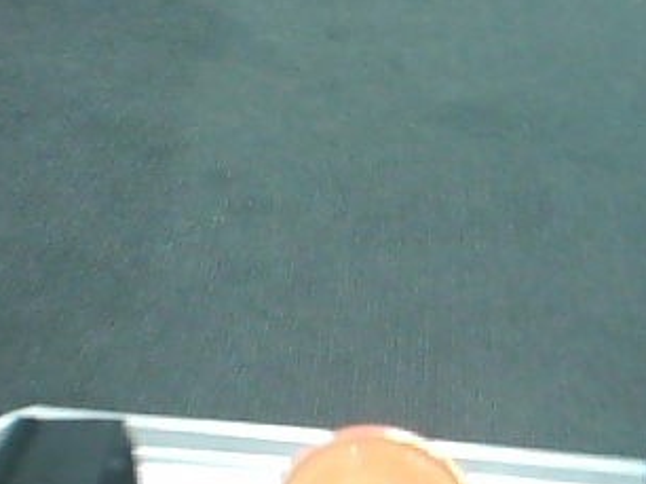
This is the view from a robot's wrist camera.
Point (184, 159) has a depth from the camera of 0.446 m.
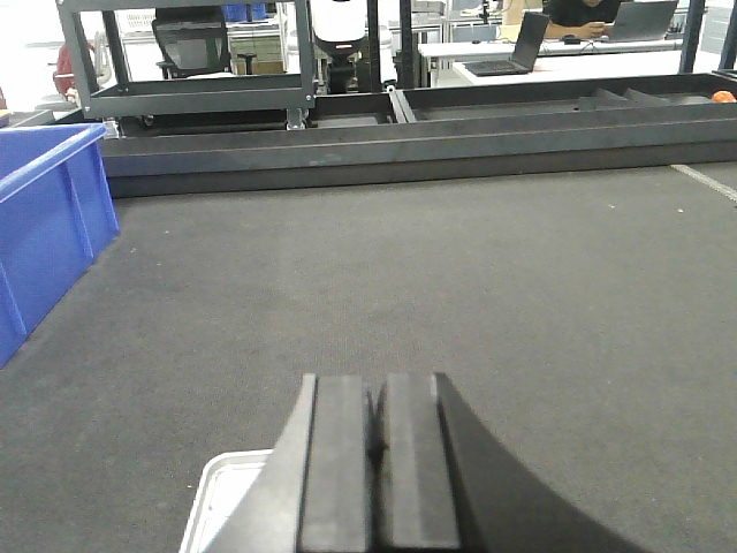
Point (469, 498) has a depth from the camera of 0.074 m.
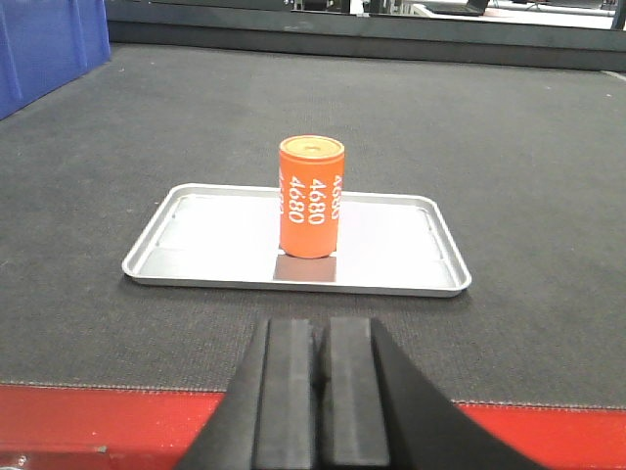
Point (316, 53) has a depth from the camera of 1.008 m.
